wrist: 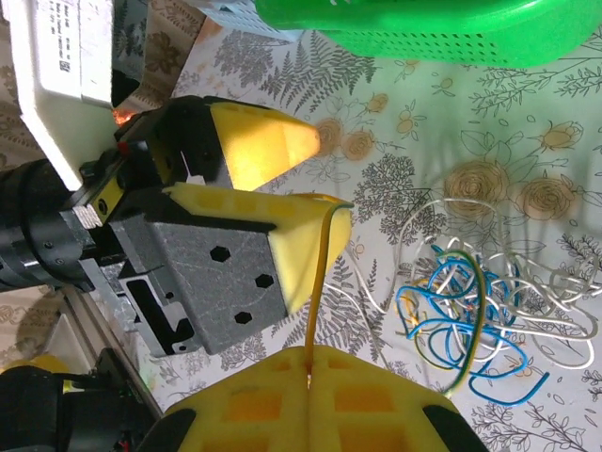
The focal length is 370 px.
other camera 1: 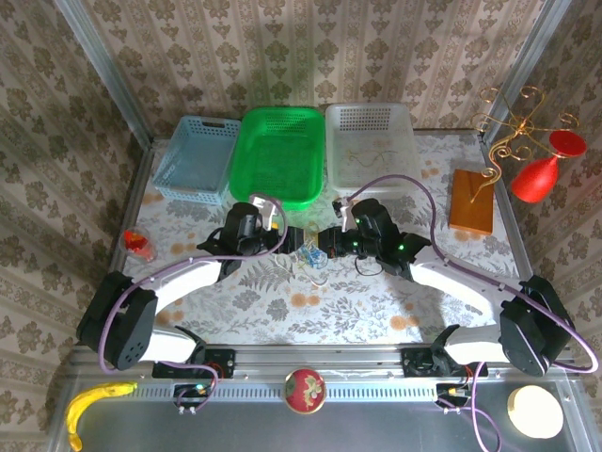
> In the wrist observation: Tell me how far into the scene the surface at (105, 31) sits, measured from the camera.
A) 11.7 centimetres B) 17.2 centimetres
A
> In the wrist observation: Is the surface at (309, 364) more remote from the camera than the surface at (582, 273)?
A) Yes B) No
B
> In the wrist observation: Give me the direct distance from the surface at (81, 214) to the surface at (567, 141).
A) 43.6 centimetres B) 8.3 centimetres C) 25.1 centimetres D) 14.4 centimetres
C
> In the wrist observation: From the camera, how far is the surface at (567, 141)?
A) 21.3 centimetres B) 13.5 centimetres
A
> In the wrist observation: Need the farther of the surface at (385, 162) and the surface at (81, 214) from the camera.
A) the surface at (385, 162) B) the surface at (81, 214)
A
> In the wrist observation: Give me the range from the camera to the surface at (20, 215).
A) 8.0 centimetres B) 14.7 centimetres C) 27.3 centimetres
B
